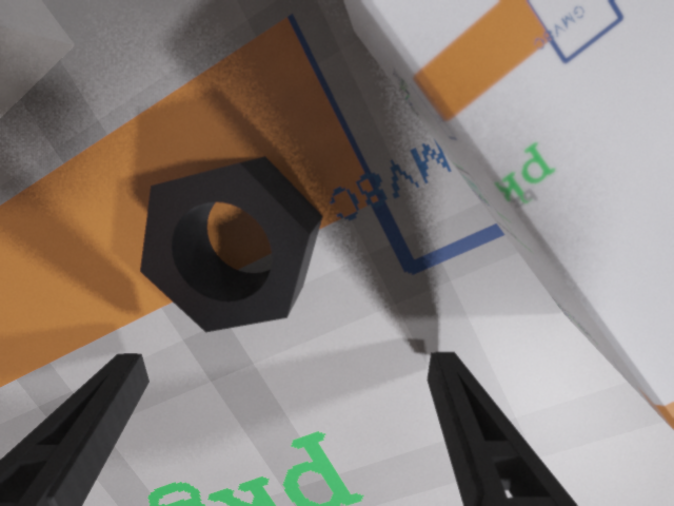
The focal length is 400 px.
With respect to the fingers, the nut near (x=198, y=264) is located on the left.
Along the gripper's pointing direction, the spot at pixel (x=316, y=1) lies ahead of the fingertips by 2 cm.
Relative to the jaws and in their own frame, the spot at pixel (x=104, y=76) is 4 cm to the left, 6 cm up and 3 cm forward.
